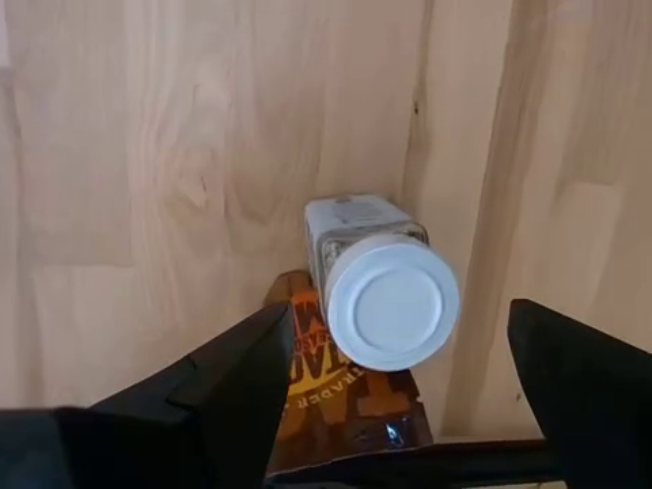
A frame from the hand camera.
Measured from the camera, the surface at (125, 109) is 214 millimetres away.
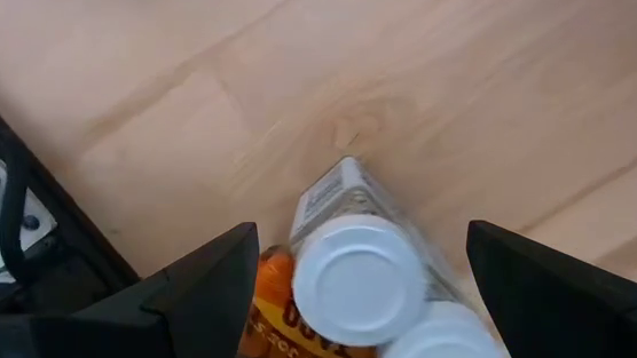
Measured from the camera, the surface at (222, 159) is 222 millimetres away.
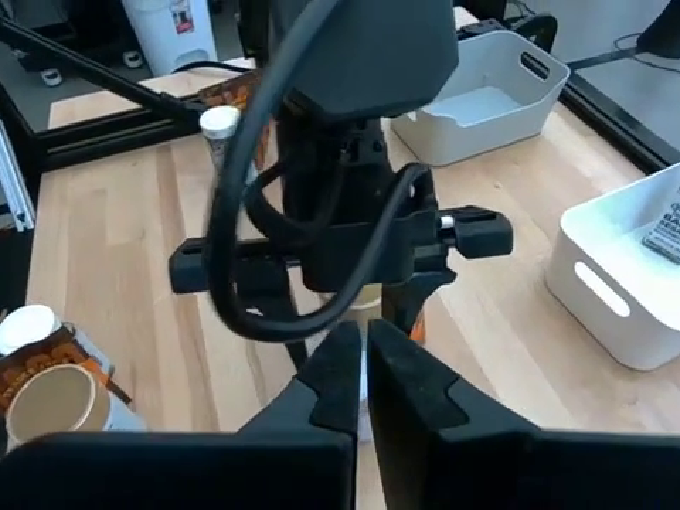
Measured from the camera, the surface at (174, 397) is 406 millimetres away.
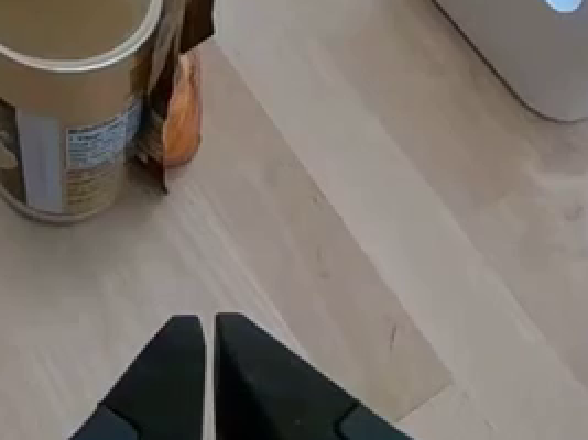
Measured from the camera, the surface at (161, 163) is 278 millimetres away.
